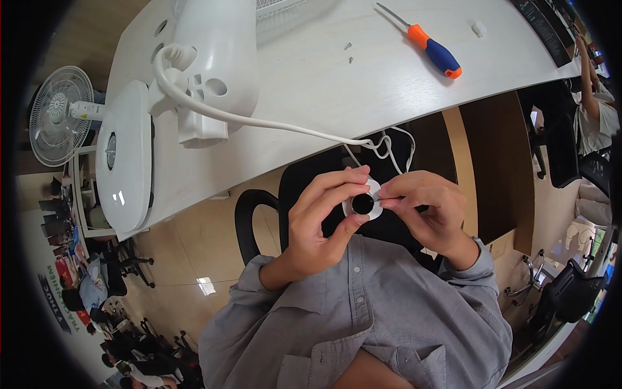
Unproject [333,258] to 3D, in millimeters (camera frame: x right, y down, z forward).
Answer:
(14, 86, 209)

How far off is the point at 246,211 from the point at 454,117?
0.631 m

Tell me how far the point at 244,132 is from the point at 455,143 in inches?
19.87

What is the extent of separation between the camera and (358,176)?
0.205 metres

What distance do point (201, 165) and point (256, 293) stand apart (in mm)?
239

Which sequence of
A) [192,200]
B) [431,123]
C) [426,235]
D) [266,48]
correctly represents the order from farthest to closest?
1. [431,123]
2. [192,200]
3. [266,48]
4. [426,235]

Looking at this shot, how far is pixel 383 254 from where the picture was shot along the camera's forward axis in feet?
1.178

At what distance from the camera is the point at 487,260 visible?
25.7 cm

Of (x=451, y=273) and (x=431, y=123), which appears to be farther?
(x=431, y=123)

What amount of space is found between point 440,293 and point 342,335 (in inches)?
5.82

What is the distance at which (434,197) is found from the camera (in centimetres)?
15.3

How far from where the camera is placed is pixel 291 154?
0.911ft

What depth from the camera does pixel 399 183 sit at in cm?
18.9

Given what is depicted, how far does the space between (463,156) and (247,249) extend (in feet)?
2.128

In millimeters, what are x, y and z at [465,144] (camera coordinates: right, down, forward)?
(412, -102, 453)

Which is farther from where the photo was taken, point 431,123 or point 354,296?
point 431,123

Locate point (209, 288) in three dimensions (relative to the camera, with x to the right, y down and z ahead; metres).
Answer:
(-0.857, 0.830, 1.195)

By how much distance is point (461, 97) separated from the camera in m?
0.236

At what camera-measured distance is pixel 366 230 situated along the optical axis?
19.46 inches

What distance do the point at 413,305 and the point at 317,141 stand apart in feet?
0.943

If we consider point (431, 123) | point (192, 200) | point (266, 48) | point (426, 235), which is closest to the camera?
point (426, 235)

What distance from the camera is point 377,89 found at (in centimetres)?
25.6
